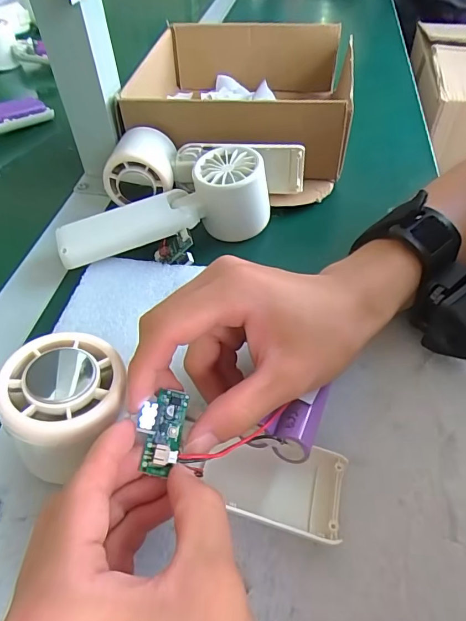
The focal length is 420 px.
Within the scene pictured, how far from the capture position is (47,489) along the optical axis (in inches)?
8.25

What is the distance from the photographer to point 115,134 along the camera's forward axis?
38.3 centimetres

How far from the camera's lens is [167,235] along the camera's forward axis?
12.56 inches

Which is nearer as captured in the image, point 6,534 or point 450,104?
point 6,534

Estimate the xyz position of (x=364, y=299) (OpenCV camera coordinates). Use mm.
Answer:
(69, -6, 221)

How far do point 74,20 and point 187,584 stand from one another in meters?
0.36

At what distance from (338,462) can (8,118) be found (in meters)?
0.50

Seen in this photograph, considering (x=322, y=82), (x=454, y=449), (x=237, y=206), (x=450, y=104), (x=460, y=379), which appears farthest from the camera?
(x=450, y=104)

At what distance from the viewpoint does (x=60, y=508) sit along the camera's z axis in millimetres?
136

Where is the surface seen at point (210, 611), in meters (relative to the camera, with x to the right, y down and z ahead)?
(-0.007, 0.087, 0.123)

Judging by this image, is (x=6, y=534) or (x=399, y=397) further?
(x=399, y=397)

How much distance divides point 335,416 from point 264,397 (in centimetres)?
6.6

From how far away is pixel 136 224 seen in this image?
0.32 meters

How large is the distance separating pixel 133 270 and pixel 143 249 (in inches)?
0.75

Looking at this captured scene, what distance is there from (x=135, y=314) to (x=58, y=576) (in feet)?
0.61

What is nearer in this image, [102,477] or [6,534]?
[102,477]

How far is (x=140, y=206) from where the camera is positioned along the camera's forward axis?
33.1cm

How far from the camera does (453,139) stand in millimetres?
716

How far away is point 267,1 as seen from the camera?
885mm

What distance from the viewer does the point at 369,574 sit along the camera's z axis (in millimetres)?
187

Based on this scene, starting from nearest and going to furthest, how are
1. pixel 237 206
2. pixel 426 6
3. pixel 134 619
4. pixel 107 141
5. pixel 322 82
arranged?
pixel 134 619
pixel 237 206
pixel 107 141
pixel 322 82
pixel 426 6

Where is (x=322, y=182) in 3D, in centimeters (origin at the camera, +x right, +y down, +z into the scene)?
(8.3, -11.8, 39.1)

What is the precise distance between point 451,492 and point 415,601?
52mm
